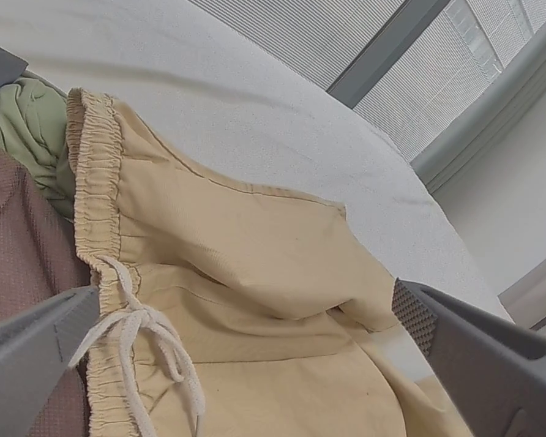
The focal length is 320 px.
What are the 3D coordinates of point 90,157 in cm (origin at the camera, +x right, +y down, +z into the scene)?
(-11.7, -3.4, 18.2)

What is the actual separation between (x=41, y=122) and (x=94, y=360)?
0.171 m

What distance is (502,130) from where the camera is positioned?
1706mm

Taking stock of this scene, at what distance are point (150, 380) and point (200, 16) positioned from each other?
0.932m

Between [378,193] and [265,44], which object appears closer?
[378,193]

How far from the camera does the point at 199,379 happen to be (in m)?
0.221

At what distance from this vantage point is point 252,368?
0.843 feet

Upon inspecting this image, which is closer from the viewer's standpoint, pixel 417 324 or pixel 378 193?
pixel 417 324

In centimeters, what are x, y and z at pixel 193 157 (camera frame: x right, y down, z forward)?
(-9.7, -7.2, 37.5)

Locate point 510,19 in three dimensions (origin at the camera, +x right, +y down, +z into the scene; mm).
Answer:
(1343, -972, 1282)

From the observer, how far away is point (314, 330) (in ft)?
0.958

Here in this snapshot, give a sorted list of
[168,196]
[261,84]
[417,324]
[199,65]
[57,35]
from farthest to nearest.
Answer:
[261,84] > [199,65] > [57,35] > [168,196] > [417,324]

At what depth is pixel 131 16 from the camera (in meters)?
0.479

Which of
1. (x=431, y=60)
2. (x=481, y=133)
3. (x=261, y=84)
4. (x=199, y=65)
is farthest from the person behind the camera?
(x=481, y=133)

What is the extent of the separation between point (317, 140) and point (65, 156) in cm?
61.9

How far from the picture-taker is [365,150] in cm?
103.1

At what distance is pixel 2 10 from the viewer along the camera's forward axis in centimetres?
24.9

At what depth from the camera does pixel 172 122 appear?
385 mm

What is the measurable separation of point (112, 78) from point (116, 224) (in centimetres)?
25.6

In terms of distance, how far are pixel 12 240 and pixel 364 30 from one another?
153.0 centimetres

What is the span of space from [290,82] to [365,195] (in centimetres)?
50.0

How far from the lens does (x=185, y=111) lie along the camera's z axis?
1.383 ft

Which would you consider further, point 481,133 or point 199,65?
point 481,133
